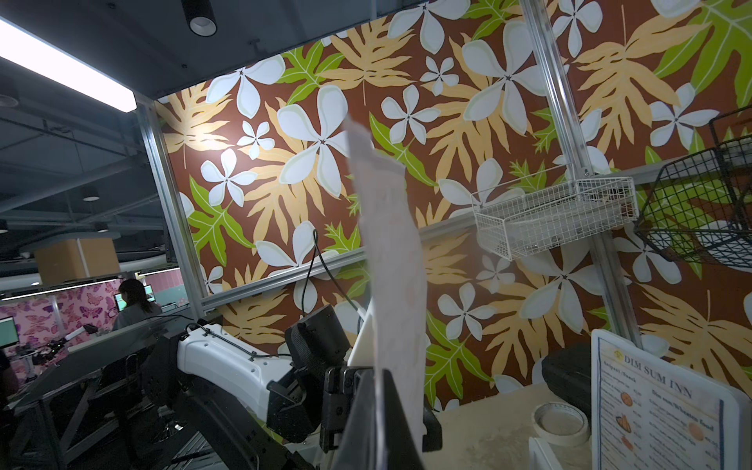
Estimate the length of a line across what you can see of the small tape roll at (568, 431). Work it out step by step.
Actual size ~ 8.4 cm
Opposite edges: (561, 403), (561, 445)
Size in pixels = 445 - 403 = 42 px
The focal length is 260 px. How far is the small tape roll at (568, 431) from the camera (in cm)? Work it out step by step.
Distance = focal length * actual size / size in pixels = 260 * 8.4 / 42 = 52.0 cm
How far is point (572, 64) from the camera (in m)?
0.616
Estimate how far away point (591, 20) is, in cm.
54.0
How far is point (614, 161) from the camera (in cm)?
58.2
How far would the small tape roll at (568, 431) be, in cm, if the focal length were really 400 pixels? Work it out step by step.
Distance = focal length * actual size / size in pixels = 400 * 8.4 / 42 = 80.0 cm
